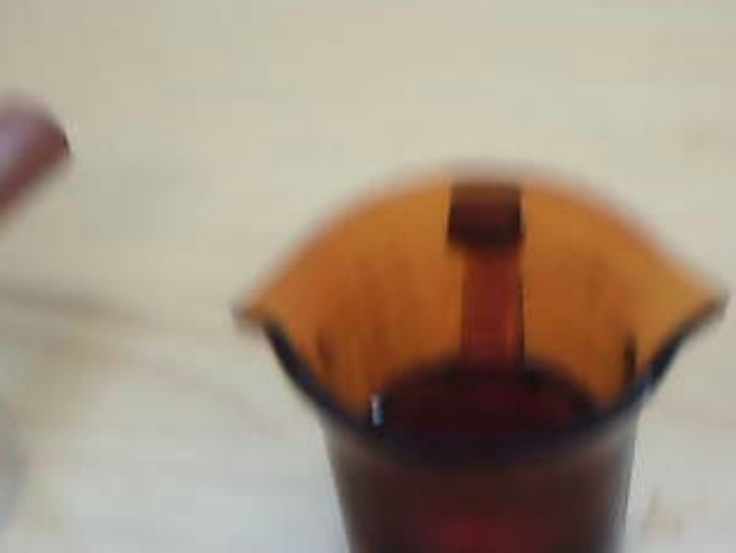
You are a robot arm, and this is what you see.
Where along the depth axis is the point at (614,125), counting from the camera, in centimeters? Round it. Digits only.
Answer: 28
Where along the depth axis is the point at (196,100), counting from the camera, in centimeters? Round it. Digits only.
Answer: 31
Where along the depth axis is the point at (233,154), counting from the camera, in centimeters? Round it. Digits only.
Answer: 29
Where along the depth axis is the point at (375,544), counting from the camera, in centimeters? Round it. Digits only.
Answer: 17
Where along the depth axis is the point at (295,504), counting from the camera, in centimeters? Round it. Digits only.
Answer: 20
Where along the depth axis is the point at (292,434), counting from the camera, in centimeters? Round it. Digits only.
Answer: 22
